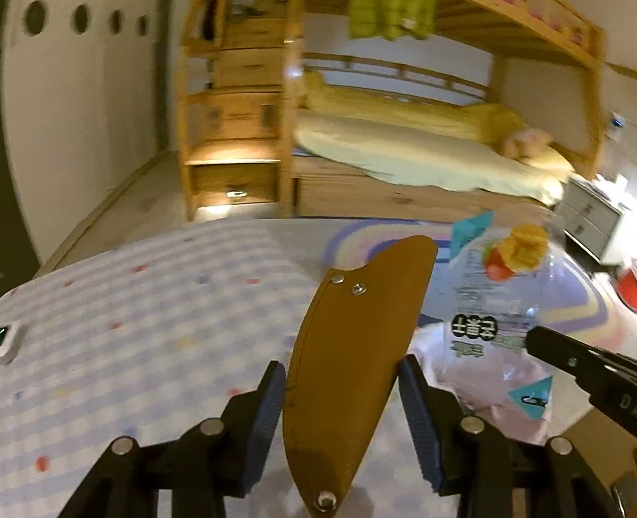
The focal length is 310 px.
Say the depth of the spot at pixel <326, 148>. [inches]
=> 48.1
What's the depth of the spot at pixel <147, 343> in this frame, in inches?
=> 9.9
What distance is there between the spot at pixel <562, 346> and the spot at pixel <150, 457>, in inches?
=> 7.6
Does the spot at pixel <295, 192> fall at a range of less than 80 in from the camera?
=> Yes
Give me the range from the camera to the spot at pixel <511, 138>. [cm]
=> 170.9
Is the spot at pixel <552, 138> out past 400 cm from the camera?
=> No
